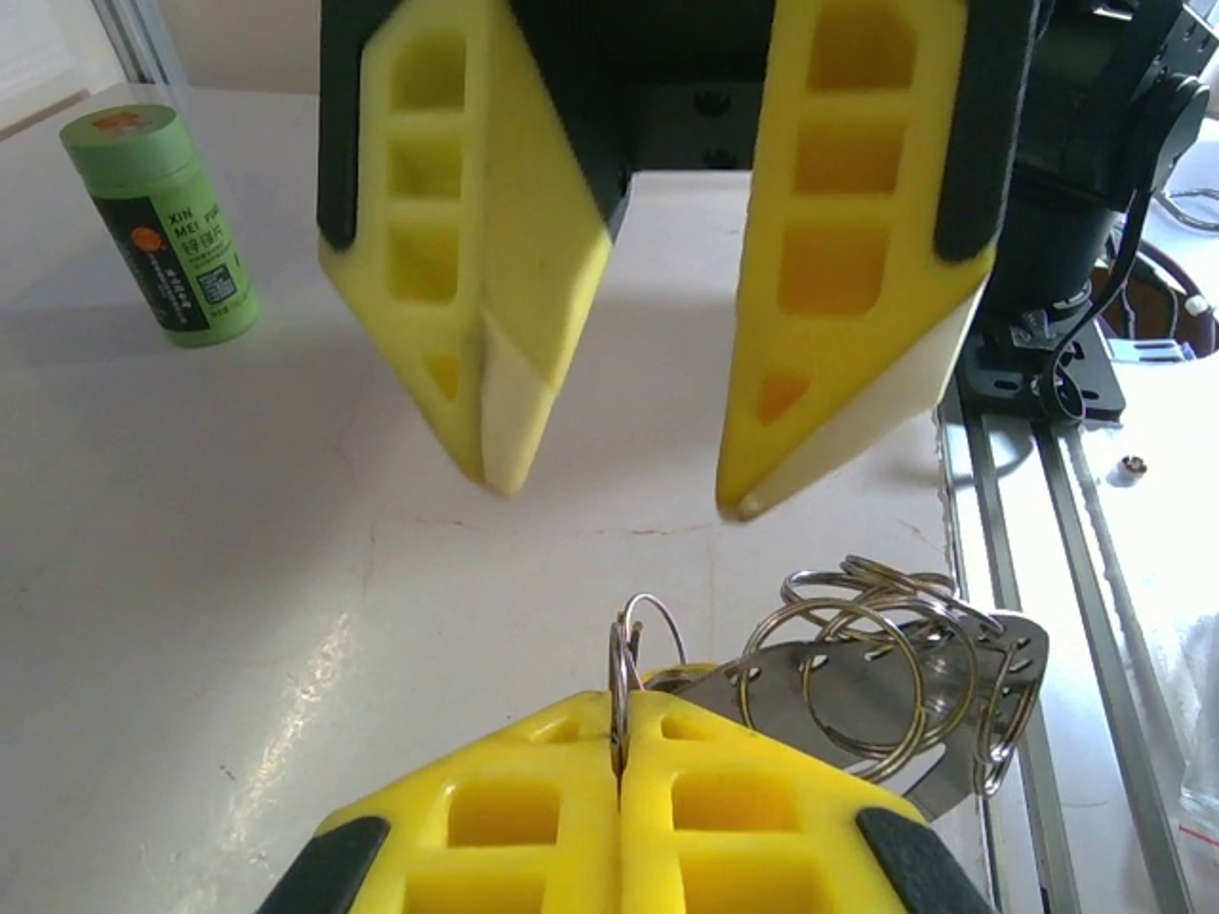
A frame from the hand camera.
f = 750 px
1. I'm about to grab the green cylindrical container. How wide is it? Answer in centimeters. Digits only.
4.9
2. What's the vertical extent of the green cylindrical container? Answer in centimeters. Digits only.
10.7
